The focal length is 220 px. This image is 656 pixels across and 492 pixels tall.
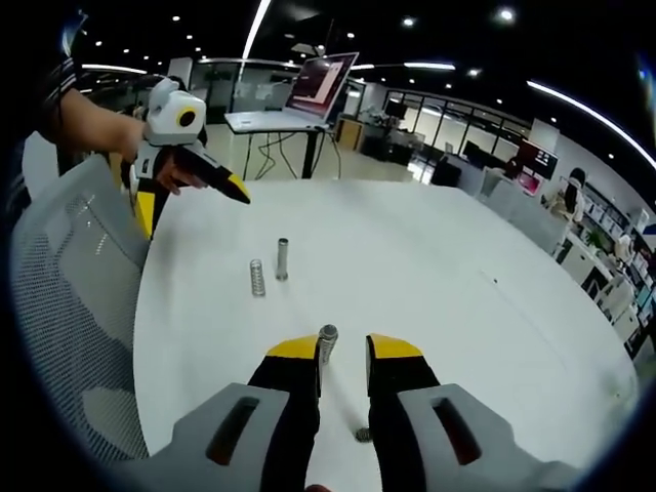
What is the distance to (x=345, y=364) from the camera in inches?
7.61

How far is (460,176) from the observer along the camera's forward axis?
3806 millimetres

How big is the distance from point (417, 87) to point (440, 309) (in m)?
6.174

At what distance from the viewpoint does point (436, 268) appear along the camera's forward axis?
365 mm

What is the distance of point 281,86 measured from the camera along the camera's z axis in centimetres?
402.2

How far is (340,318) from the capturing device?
242 mm

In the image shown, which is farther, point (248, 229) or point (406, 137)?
point (406, 137)

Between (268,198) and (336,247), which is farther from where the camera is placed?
(268,198)

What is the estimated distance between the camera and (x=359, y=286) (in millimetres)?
292

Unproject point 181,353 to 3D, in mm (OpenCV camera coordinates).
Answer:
(-154, 110, 152)

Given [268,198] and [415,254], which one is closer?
[415,254]

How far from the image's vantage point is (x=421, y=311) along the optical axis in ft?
0.895

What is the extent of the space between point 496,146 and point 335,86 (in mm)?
5049

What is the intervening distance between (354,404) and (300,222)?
12.37 inches

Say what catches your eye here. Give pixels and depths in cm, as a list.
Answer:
- loose spring (256, 276): 26.1 cm
- bare pin (282, 259): 25.5 cm

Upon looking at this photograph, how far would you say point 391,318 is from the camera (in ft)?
0.835

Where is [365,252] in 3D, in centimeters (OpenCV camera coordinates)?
(4.7, 1.7, 36.1)

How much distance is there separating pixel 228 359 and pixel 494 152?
5.476 meters
